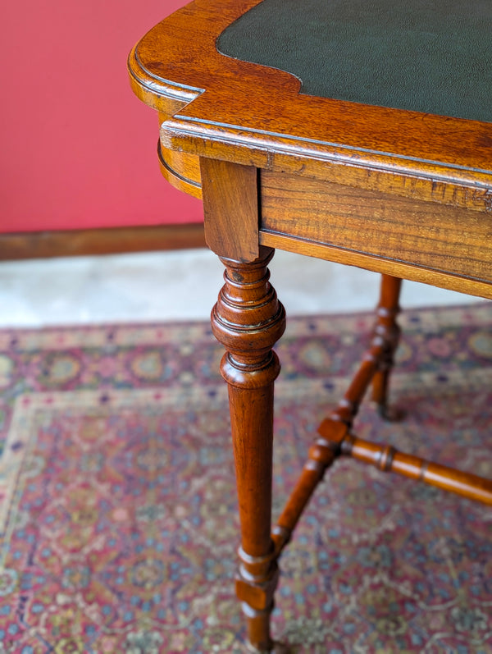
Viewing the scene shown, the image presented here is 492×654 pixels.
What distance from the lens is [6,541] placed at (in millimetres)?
1166

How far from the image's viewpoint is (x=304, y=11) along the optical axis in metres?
0.74

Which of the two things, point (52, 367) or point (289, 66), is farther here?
point (52, 367)

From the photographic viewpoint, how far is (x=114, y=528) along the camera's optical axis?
3.87 feet

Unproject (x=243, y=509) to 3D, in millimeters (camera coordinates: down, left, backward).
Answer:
(224, 4, -825)

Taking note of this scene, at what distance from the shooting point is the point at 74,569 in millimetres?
1118

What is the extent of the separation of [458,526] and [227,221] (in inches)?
33.4

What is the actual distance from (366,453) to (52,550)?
56 centimetres

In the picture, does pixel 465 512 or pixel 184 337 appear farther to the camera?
pixel 184 337

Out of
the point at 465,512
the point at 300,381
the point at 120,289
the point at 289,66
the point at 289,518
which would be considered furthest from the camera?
the point at 120,289

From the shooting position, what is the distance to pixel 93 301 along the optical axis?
1733mm

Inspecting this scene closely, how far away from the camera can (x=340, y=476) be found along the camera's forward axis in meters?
1.27

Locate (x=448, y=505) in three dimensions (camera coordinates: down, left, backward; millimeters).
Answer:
(323, -367, -1218)

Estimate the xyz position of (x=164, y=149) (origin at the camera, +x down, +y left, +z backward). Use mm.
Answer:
(-169, 78, -640)

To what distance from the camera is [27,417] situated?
140cm

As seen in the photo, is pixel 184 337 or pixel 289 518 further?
pixel 184 337

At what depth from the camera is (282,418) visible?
1.38 m

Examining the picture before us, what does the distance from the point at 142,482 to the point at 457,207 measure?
94 centimetres

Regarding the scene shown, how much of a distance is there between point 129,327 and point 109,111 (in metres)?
0.57

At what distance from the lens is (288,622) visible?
3.43 ft

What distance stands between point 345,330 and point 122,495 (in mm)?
672

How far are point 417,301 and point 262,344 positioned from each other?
1.16 metres

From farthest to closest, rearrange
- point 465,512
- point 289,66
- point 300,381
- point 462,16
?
1. point 300,381
2. point 465,512
3. point 462,16
4. point 289,66
